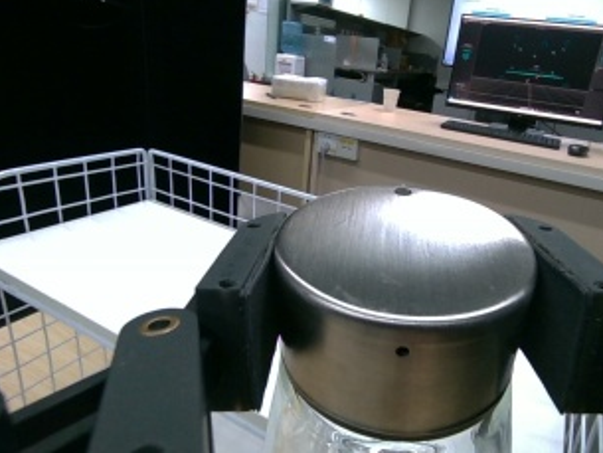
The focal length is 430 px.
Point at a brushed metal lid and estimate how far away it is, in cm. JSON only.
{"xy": [404, 264], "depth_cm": 7.3}
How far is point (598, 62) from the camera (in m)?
1.566
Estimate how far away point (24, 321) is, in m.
0.536
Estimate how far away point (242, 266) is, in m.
0.074
